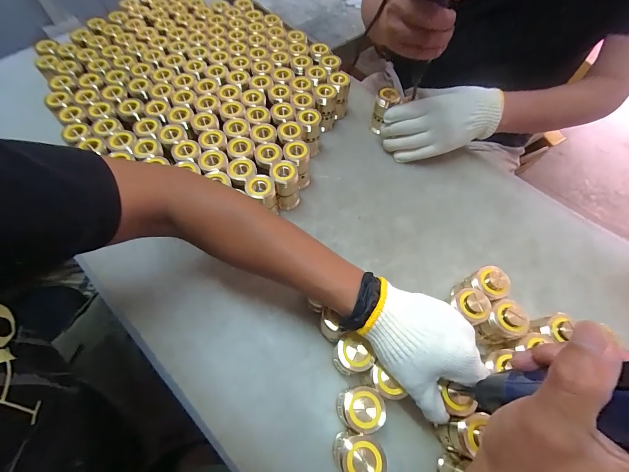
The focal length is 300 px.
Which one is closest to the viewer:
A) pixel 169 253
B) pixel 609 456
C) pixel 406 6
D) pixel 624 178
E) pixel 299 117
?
pixel 609 456

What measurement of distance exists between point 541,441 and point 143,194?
32.1 cm

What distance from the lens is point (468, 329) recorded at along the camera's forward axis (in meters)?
0.28

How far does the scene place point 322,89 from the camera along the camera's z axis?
50.8cm

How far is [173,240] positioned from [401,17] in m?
0.42

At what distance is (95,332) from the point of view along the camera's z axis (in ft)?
1.66

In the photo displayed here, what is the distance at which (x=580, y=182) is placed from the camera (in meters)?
1.63

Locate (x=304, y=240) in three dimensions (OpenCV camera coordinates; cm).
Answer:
(-1.0, 0.4, 29.7)

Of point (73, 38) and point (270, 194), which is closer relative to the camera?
point (270, 194)

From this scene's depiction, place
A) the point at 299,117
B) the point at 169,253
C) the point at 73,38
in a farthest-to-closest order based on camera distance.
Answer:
the point at 73,38 > the point at 299,117 > the point at 169,253

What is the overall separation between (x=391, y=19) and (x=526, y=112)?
293 millimetres

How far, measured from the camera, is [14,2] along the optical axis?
2.320 ft

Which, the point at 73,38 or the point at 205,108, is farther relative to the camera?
the point at 73,38

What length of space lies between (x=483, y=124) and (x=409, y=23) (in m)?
0.21

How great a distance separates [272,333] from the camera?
0.38 m

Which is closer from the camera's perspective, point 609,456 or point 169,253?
point 609,456

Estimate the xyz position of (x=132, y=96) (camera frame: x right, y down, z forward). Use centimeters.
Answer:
(-29.9, -22.8, 49.1)

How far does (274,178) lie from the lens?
41.3 cm

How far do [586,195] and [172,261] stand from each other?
80.81 inches

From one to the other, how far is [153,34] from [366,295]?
2.066ft

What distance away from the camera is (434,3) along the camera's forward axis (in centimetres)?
34.2

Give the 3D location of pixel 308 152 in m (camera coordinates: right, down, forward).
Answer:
(-0.009, -0.122, 0.439)

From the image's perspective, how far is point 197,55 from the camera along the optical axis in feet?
1.76
